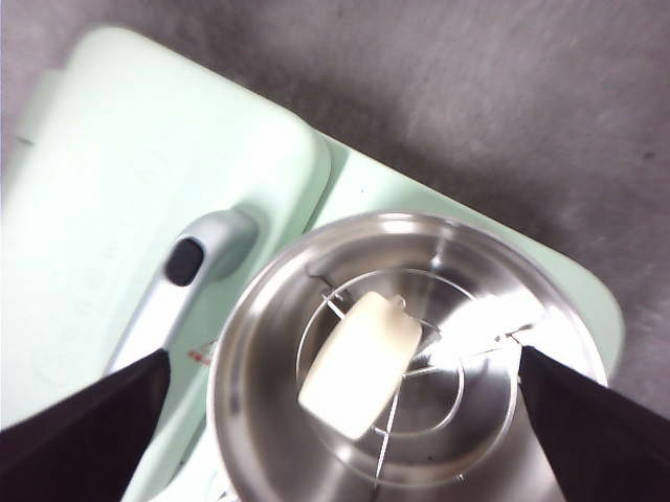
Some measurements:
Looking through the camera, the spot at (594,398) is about 92 mm away.
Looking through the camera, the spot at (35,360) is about 273 mm away.
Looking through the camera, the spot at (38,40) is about 377 mm away.
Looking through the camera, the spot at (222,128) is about 250 mm away.
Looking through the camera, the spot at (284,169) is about 245 mm away.
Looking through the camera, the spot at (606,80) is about 299 mm away.
